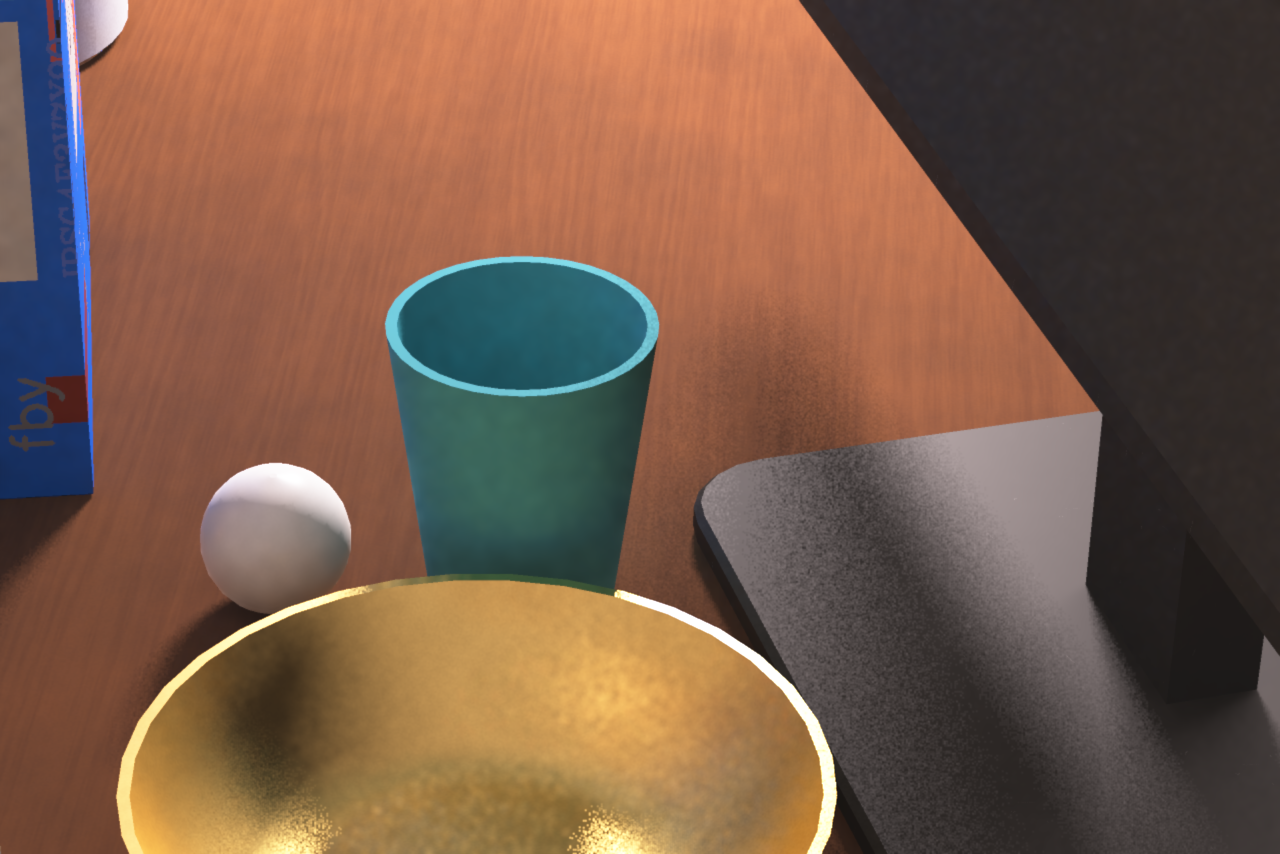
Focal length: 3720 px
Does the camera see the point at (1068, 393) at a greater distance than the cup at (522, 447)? yes
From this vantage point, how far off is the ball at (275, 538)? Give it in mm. Estimated at 963 mm.
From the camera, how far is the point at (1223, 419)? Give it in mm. Maybe 859 mm.
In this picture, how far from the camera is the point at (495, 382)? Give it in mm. About 995 mm.
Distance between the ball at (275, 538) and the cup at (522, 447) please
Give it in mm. It's about 74 mm.
